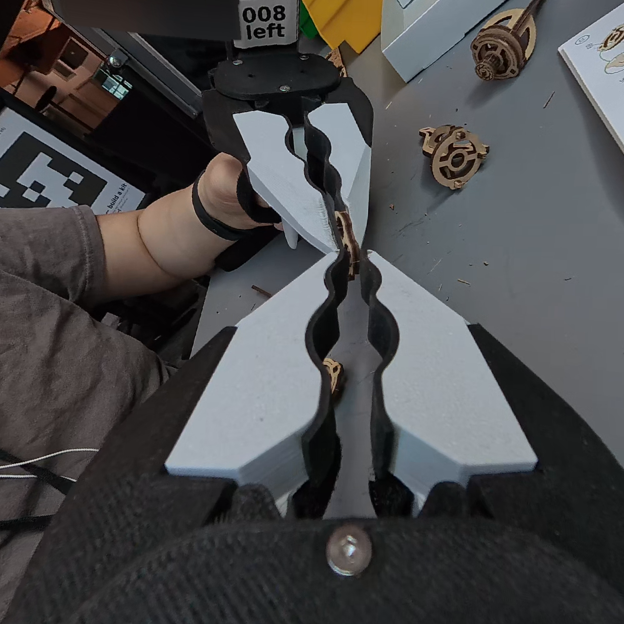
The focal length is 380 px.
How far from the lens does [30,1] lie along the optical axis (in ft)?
15.773

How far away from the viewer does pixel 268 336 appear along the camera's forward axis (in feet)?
0.312

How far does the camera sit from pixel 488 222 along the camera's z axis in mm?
170

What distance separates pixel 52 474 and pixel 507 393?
0.355m

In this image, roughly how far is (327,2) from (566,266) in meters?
0.434

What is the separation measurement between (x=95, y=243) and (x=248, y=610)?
44.4 centimetres

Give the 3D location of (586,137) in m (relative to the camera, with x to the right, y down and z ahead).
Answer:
(0.121, -0.077, 0.148)

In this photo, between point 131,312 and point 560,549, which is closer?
point 560,549

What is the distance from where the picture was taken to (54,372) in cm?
36.5

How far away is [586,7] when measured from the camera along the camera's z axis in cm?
18.2

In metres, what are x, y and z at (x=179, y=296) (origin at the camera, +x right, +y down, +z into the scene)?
(-0.781, -0.121, 2.441)

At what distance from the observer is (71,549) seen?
0.201 ft

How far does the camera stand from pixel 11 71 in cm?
520.6

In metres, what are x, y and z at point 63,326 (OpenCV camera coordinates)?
(-0.228, 0.009, 0.389)

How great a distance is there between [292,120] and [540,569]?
22.6 centimetres

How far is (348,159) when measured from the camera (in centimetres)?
17.5

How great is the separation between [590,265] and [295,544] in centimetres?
13.3

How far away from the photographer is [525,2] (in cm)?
22.9

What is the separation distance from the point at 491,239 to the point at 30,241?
423 mm
